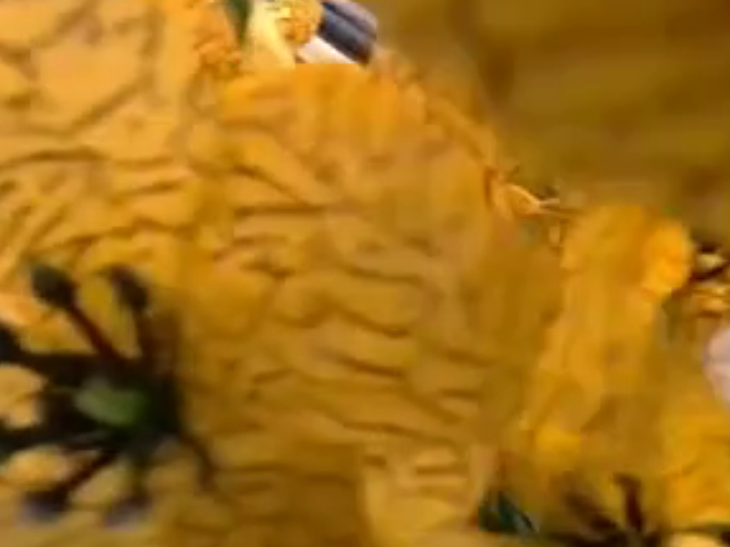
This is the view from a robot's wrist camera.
In this picture, how far from the camera is pixel (637, 461) (cm)? Tell me briefly.
Looks like 7.6cm.
What's the range from the camera to pixel (657, 357) (cm)? Tell me briefly.
7.7cm, roughly.
Pixel (357, 405) and pixel (657, 357): distance (cm)? Tell me briefly.
2.9cm or so.
What distance separates pixel (357, 405) from the camera (cm)? Tell me briefly.
Around 7.5cm.
Estimate depth: pixel (337, 484). (Unit: cm) Tell me briefly.
7.4cm, roughly.
